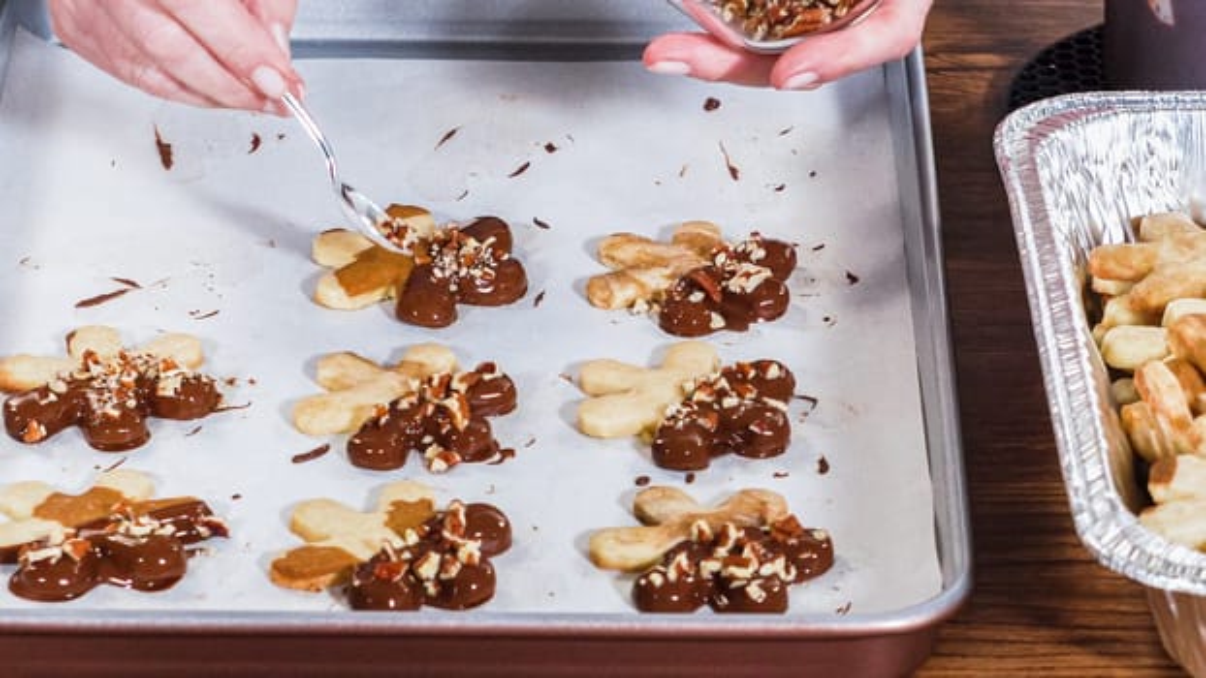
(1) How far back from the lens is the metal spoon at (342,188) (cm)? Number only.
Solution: 87.1
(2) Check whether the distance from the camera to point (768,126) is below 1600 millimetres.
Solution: yes
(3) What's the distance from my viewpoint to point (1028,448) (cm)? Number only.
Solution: 79.8
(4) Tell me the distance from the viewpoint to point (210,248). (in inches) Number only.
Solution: 34.5
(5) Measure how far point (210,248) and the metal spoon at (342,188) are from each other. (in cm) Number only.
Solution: 4.7
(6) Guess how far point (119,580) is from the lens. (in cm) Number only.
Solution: 75.6
